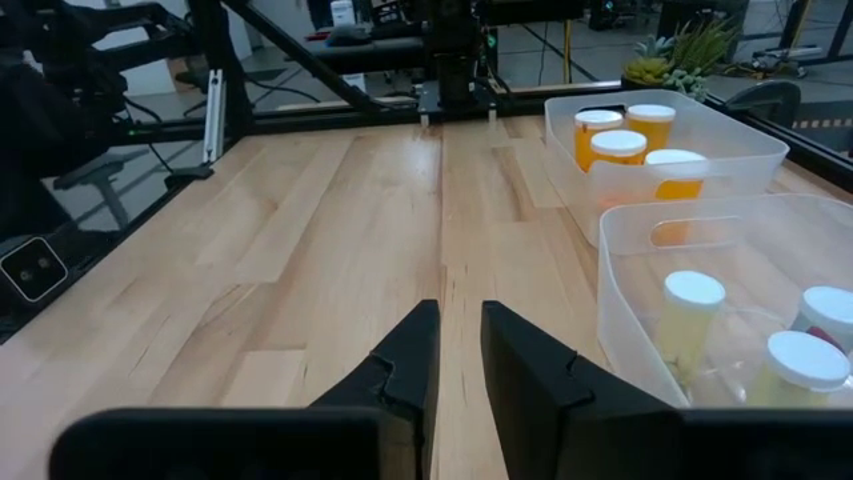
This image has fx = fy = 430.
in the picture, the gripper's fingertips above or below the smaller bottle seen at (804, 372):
above
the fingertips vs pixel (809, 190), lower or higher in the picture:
lower
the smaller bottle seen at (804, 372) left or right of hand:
right
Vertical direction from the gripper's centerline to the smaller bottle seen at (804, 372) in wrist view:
down
